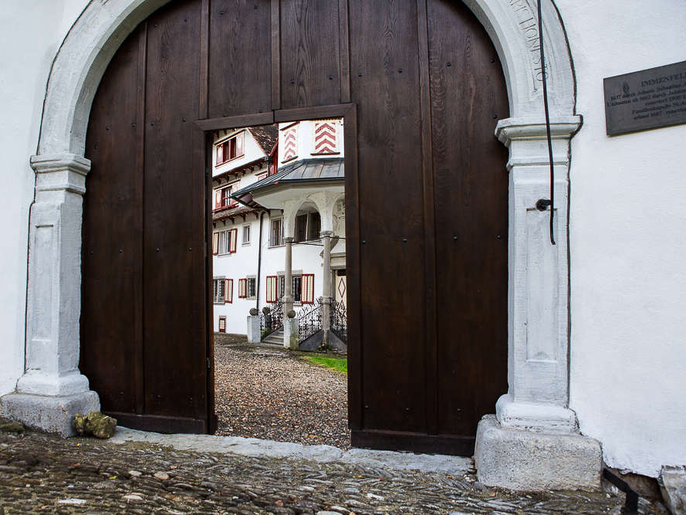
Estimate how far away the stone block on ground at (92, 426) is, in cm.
365.6
